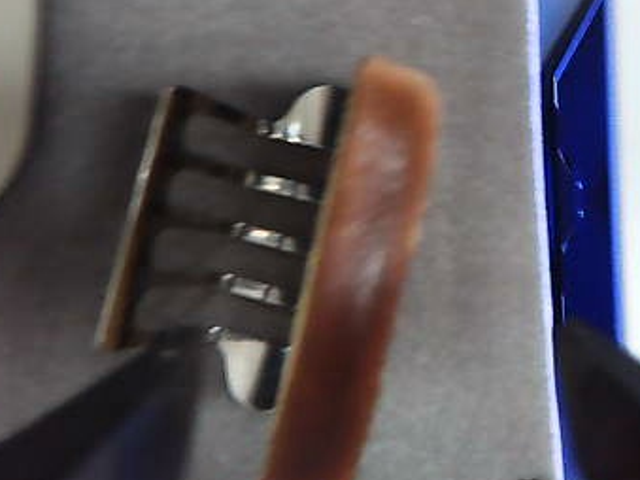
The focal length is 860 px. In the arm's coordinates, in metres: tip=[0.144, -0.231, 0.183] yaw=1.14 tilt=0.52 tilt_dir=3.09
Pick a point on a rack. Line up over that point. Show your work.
Rack: at (206, 252)
Where the gripper would land: (490, 322)
Gap right in the image ≈ -0.101 m
Gap up in the image ≈ 0.025 m
Image right, in the arm's axes = (cos(yaw), sin(yaw)) = (cos(1.14), sin(1.14)) = (0.418, 0.909)
Image up, in the arm's axes = (-sin(yaw), cos(yaw)) = (-0.909, 0.418)
Move = gap right * image right + gap up * image up = -0.101 * (0.418, 0.909) + 0.025 * (-0.909, 0.418) = (-0.065, -0.081) m
Target = tip + move = (0.144, -0.231) + (-0.065, -0.081) = (0.079, -0.312) m
Distance to move = sqrt((-0.065)^2 + (-0.081)^2) = 0.104 m
Already lined up (within 0.02 m)? 0.104 >= 0.02, so no
